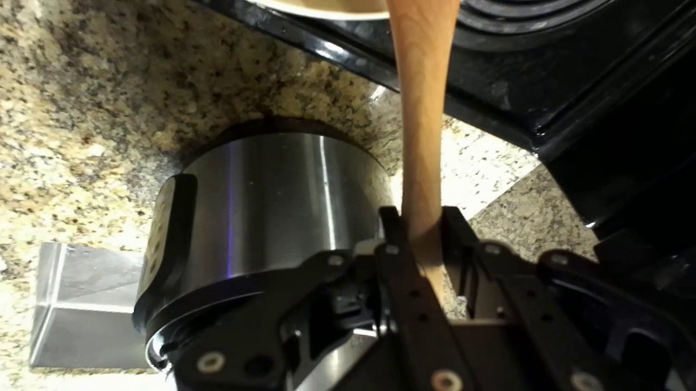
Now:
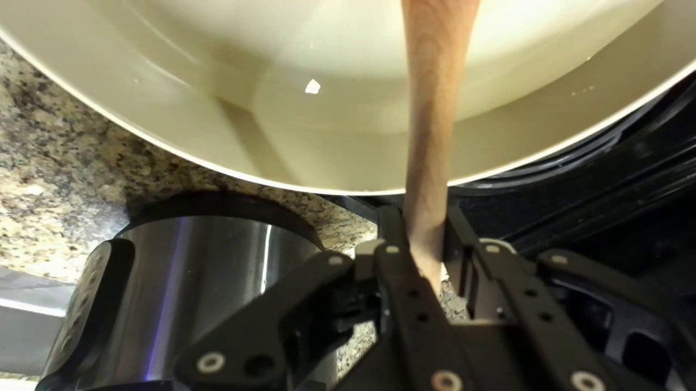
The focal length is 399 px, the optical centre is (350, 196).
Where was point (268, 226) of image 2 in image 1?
[320, 137]
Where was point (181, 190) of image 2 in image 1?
[229, 125]
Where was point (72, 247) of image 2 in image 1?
[140, 212]
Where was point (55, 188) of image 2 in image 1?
[114, 144]
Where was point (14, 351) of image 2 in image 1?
[110, 349]
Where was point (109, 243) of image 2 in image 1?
[172, 178]
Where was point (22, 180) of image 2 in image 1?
[83, 141]
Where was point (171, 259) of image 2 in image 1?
[232, 177]
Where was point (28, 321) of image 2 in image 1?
[117, 322]
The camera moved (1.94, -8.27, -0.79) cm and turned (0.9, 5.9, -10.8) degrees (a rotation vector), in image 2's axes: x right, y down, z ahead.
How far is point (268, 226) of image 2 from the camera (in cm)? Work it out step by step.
Same point in image 1: (320, 137)
Lens distortion: small
Corrected for the turn = (320, 137) rotated by (-0.9, -5.9, 10.8) degrees = (290, 134)
Disparity in y = 134 − 226 = -92 px
Pixels from centre = 134 − 196 = -62 px
Depth = (focal length × move down − pixels from centre × move ahead) / disparity = (399 × (-8.27) − (-62) × (-0.79)) / (-92) = (-3299.73 − 48.98) / (-92) = -3348.71 / (-92) = 36.4 cm
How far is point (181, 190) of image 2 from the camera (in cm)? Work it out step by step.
Same point in image 1: (229, 125)
Lens distortion: small
Corrected for the turn = (229, 125) rotated by (-0.9, -5.9, 10.8) degrees = (199, 103)
Disparity in y = 103 − 190 = -87 px
Pixels from centre = 103 − 196 = -93 px
Depth = (focal length × move down − pixels from centre × move ahead) / disparity = (399 × (-8.27) − (-93) × (-0.79)) / (-87) = (-3299.73 − 73.47) / (-87) = -3373.2 / (-87) = 38.8 cm
